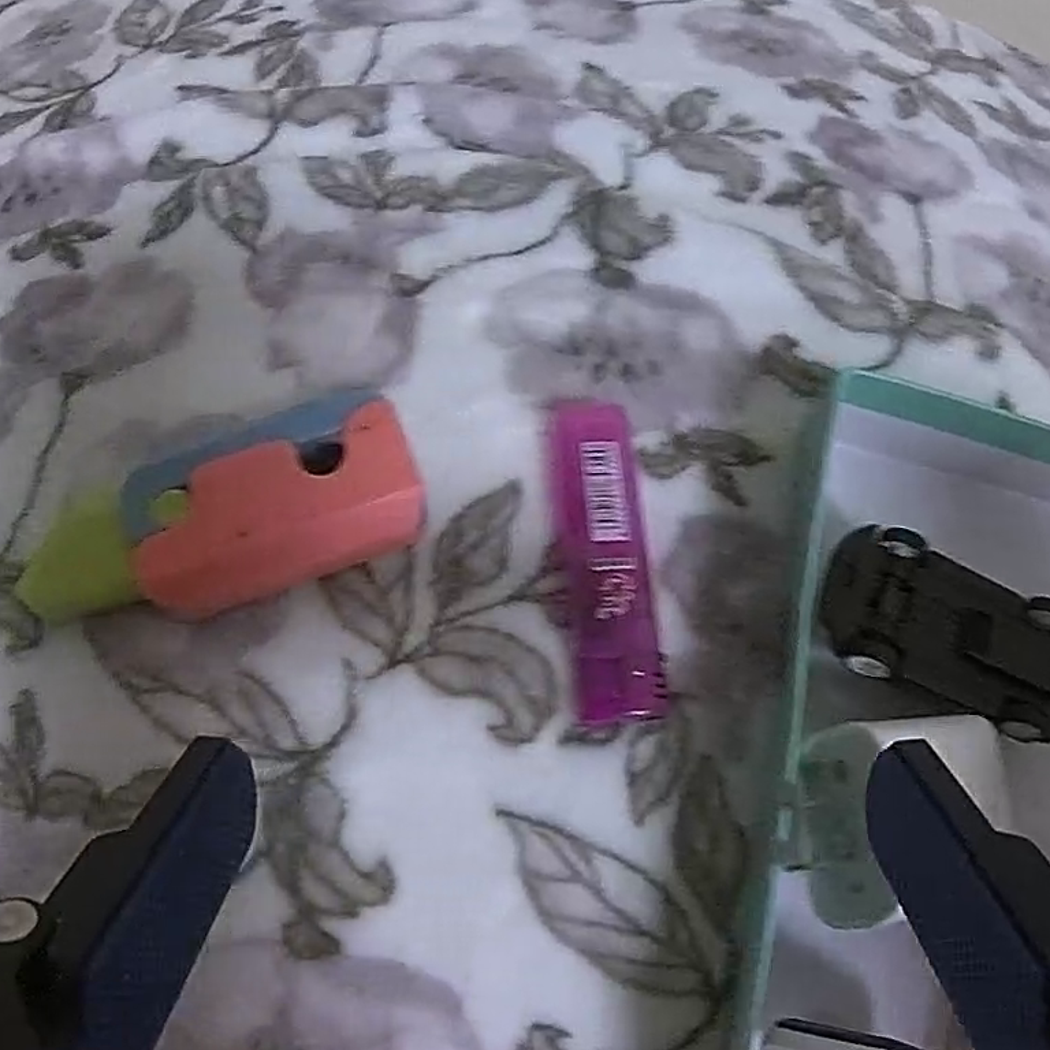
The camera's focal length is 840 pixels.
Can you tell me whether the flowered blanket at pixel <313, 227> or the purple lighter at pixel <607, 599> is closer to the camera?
The purple lighter.
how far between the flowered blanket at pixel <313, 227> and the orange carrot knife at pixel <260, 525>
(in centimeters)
11.1 centimeters.
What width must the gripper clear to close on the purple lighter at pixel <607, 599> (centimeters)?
2.2 centimeters.
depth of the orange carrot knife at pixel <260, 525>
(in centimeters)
17.8 centimeters.
